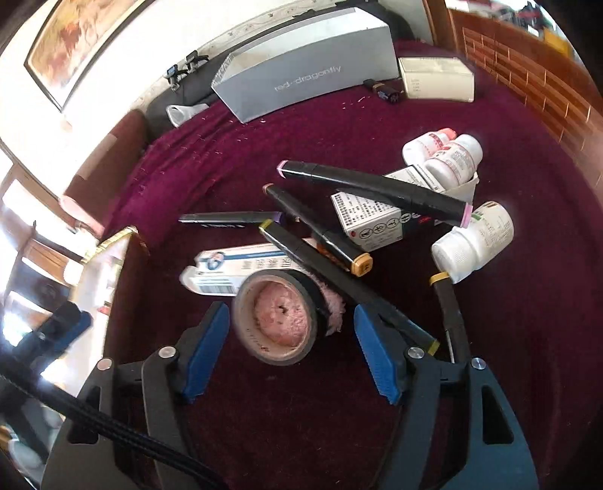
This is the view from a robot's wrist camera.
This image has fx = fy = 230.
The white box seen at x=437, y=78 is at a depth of 188 mm.
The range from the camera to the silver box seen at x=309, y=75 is 275 mm.
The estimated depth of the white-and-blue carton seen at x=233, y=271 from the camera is 180 mm.
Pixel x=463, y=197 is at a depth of 127 mm.
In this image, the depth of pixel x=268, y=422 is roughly 127 mm.
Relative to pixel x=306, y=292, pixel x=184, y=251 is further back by 135 mm.
